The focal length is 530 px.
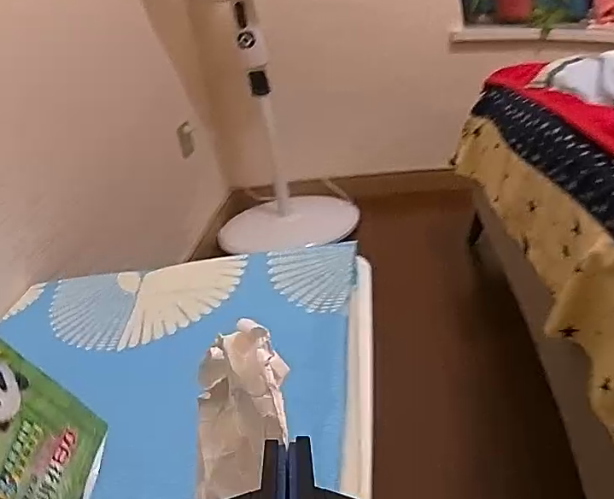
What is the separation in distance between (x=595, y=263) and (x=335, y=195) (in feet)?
4.017

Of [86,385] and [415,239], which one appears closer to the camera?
[86,385]

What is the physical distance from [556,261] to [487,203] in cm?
44.5

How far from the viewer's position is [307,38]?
1.442 meters

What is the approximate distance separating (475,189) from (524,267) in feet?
1.391

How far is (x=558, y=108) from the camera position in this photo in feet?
2.081

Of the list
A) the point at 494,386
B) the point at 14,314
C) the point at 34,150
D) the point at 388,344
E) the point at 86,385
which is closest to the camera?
the point at 86,385

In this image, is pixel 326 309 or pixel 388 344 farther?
pixel 388 344

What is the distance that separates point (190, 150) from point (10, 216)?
75.8 cm

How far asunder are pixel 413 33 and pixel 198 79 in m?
0.636

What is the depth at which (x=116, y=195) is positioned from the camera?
3.190 feet

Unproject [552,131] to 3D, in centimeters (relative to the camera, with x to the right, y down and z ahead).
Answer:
(31.4, -16.1, 61.4)

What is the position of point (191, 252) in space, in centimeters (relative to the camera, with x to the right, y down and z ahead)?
(-29.1, 0.4, 131.4)

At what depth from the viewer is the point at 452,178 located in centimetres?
160.0

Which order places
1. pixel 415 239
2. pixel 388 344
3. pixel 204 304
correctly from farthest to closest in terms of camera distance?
1. pixel 415 239
2. pixel 388 344
3. pixel 204 304

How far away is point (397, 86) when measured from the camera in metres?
1.495

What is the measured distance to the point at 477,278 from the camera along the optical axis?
1186 millimetres

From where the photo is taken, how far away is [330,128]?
156.5 centimetres

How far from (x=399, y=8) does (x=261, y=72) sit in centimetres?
45.2

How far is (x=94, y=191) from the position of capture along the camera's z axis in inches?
35.00

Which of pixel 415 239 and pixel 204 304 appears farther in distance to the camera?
pixel 415 239

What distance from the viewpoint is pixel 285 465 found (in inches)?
4.17

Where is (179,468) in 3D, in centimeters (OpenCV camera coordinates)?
(-9.2, 15.7, 34.9)
